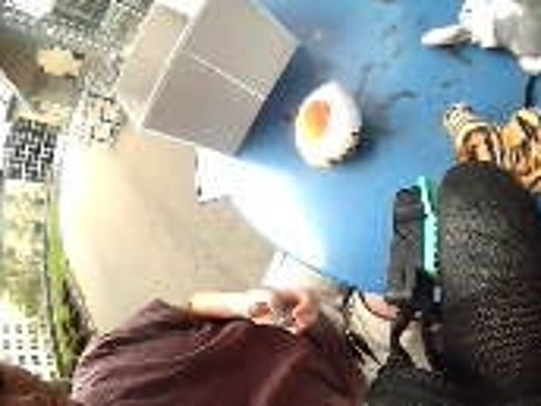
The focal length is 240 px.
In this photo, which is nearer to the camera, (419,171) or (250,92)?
(419,171)

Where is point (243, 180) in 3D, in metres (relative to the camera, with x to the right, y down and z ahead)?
(-0.054, -0.045, 0.498)

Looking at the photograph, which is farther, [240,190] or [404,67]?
[240,190]

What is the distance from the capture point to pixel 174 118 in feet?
1.288

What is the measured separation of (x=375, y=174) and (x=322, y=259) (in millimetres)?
153

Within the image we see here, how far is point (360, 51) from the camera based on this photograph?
1.272 feet

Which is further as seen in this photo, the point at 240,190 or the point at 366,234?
the point at 240,190

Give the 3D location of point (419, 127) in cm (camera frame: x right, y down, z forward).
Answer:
(22.1, -10.6, 31.9)

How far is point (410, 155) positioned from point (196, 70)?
1.192ft

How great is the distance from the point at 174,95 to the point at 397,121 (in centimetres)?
36.3

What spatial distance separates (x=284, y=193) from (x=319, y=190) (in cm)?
6.7

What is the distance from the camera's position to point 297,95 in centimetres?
45.4

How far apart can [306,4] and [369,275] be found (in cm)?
59.6

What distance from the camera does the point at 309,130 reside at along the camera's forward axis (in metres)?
0.354

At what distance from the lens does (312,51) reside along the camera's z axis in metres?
0.447

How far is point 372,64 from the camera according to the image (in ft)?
1.221

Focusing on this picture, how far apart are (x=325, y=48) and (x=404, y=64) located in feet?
0.543

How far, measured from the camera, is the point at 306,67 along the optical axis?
45.0 cm

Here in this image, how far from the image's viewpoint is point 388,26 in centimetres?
35.9

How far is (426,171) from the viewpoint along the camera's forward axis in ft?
1.012

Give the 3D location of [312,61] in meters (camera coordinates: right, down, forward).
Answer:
(0.092, -0.283, 0.445)
